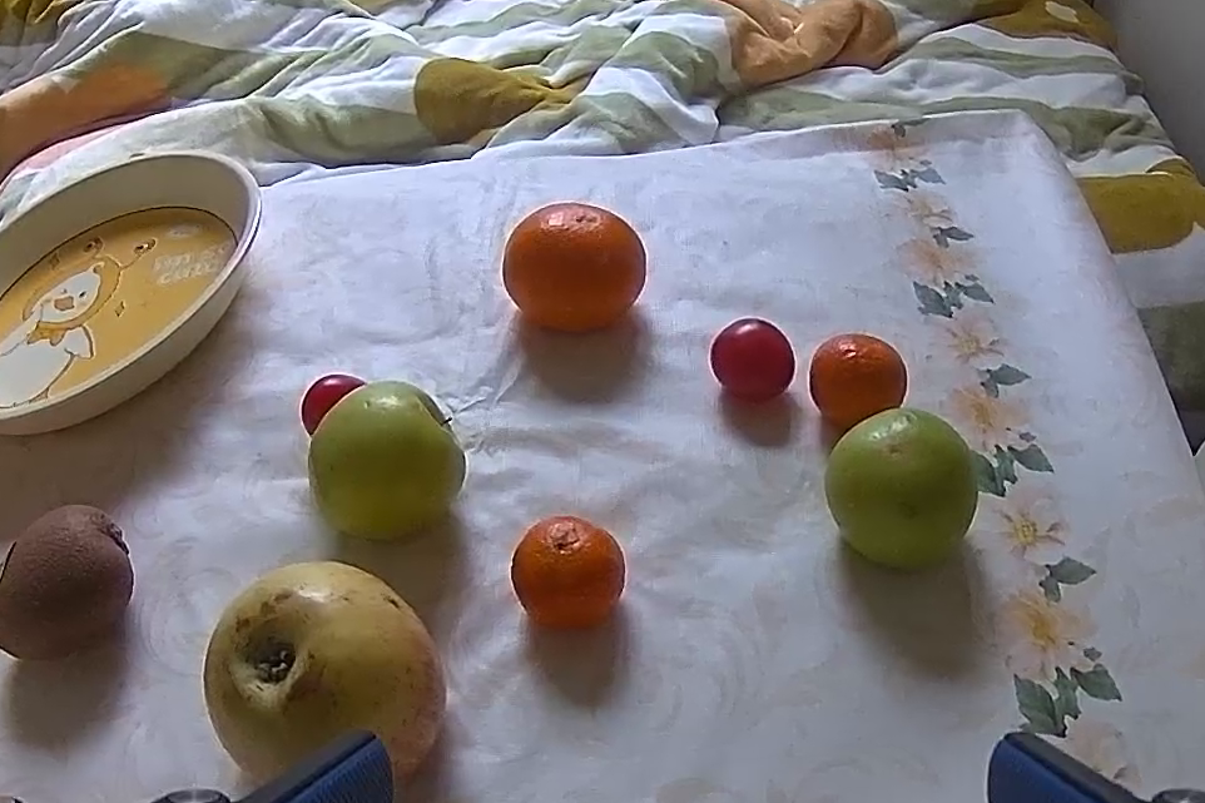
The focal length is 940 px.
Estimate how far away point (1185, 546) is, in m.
0.303
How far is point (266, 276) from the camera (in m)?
0.403
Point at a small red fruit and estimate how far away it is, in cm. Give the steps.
Position in the image: (750, 357)
Edge pixels: (710, 359), (793, 359)
Size in pixels = 793 - 710 = 83 px
Real size ~ 3.1 cm
Distance = focal length * real size / size in pixels = 940 * 3.1 / 83 = 35.1 cm
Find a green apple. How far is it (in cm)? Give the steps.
Position in the image: (382, 447)
Edge pixels: (350, 392), (414, 530)
Size in pixels = sqrt((414 - 350)**2 + (530 - 392)**2) = 152 px
Real size ~ 5.0 cm
Distance = focal length * real size / size in pixels = 940 * 5.0 / 152 = 30.9 cm
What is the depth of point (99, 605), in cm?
27.2
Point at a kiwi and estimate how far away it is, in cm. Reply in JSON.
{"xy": [62, 589], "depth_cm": 26.2}
